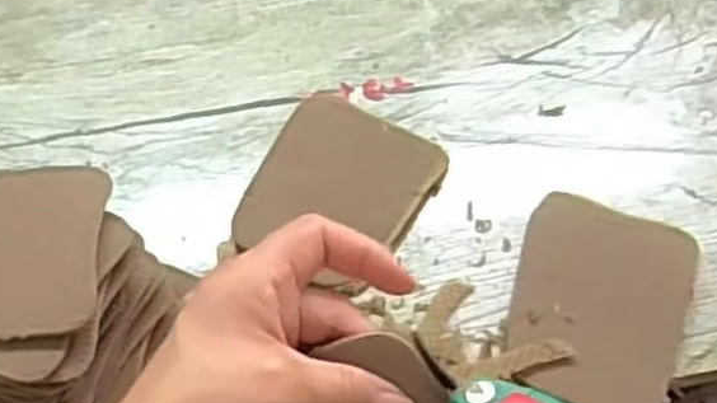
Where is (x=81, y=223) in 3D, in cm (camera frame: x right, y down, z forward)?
(-12.3, 1.0, 40.2)

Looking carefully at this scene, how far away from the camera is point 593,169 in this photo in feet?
1.84

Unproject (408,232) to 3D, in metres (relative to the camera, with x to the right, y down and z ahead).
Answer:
(0.028, 0.017, 0.522)

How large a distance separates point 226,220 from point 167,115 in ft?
0.31

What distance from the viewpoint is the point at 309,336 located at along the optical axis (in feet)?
1.14

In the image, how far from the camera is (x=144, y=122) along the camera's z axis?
1.845 ft

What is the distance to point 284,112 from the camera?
1.872 ft

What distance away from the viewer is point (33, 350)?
376 mm

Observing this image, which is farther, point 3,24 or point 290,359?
point 3,24

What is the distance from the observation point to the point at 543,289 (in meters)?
0.50

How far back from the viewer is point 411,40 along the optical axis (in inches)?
24.09

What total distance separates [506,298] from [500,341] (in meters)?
0.03

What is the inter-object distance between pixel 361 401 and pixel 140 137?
28.3 cm

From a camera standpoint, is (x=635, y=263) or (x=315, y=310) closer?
(x=315, y=310)

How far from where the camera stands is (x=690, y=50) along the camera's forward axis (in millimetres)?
623

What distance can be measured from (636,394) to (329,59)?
27.8 centimetres

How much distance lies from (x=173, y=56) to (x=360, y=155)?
149 millimetres

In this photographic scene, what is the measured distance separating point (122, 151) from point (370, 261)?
248 mm

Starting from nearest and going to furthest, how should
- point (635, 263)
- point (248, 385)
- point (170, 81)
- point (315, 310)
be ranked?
1. point (248, 385)
2. point (315, 310)
3. point (635, 263)
4. point (170, 81)

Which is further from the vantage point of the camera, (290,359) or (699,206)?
(699,206)

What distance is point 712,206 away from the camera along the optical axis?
547mm

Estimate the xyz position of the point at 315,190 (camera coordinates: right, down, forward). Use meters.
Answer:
(-0.025, -0.007, 0.531)

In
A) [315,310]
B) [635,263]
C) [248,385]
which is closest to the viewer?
[248,385]
